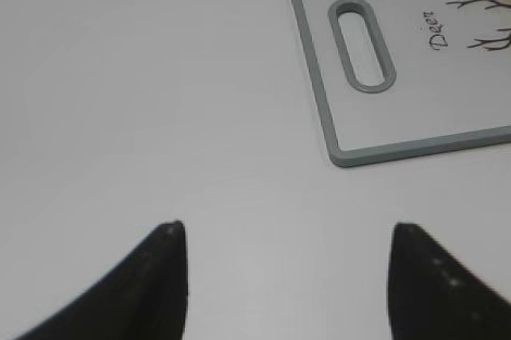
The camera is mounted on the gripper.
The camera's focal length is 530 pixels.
Is the grey-rimmed board located at 453,96 to the gripper's left or to its right? Tell me briefly.
=> The grey-rimmed board located at 453,96? right.
Along the line the hand is pointing, how far ahead of the fingertips does the grey-rimmed board located at 453,96 lie? Tell me briefly.
=> About 29.2 centimetres, forward only.
